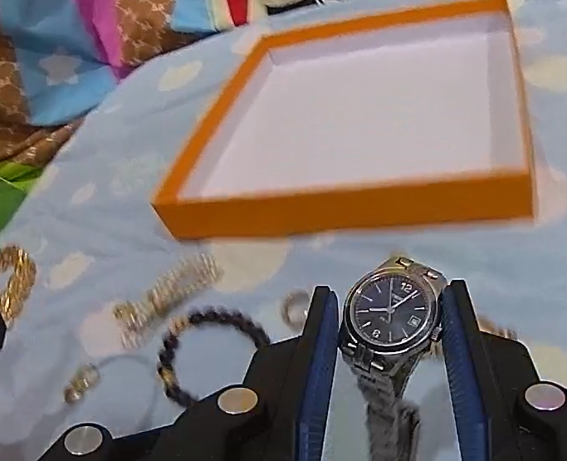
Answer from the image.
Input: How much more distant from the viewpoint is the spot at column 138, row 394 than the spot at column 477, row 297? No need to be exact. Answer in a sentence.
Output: The gap is 39 mm.
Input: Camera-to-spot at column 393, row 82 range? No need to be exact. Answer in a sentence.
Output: It's about 351 mm away.
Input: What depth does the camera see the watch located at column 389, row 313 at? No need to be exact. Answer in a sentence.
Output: I'd say 107 mm.
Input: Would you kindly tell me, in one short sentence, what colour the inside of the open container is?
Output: The inside of the open container is white.
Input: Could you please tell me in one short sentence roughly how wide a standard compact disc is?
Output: A standard compact disc is 12 centimetres across.
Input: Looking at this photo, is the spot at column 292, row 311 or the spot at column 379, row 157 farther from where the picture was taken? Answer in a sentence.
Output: My answer is the spot at column 379, row 157.
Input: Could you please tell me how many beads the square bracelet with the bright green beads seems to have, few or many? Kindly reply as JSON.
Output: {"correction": "The beaded bracelet is round and its beads are mostly dark, not square with bright green beads.", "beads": "many"}
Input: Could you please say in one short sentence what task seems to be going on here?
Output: The gripper seems to be picking up a piece from some scattered accessories, perhaps to put it in the open box.
